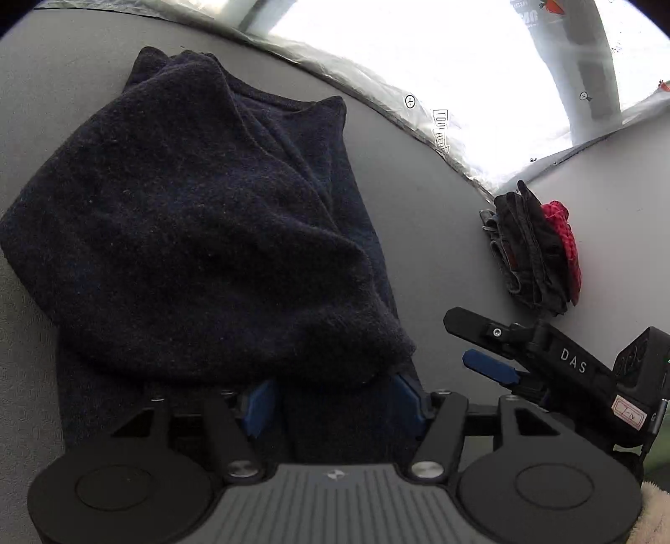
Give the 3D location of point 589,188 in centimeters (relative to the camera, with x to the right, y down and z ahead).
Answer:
(74.9, -33.7, 63.0)

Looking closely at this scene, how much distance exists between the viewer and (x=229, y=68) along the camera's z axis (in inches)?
10.32

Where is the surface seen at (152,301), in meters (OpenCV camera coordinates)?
(-0.072, -0.001, 0.109)

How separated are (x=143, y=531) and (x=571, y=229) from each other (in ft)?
3.294

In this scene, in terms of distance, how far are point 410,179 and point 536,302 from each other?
0.378 metres

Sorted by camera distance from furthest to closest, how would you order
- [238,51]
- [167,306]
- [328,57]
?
[328,57]
[238,51]
[167,306]

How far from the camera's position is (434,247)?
384mm

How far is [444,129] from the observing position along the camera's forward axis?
0.605 m

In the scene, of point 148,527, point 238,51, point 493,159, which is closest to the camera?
point 148,527

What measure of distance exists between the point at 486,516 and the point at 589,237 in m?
0.946

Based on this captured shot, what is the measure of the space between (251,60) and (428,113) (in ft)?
1.367

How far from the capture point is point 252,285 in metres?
0.128

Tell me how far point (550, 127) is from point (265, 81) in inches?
28.39

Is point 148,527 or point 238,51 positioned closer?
point 148,527

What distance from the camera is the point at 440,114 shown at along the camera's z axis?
22.22 inches

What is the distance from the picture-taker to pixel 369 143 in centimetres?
39.5

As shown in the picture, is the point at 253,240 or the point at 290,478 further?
the point at 253,240

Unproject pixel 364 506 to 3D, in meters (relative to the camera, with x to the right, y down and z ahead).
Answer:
(0.006, 0.037, 0.047)

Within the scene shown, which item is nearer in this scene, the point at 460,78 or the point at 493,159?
the point at 460,78

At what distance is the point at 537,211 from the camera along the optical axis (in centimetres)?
52.8

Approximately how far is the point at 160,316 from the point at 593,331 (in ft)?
3.090

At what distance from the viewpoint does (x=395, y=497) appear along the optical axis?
49mm

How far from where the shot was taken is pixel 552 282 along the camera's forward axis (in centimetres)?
49.8
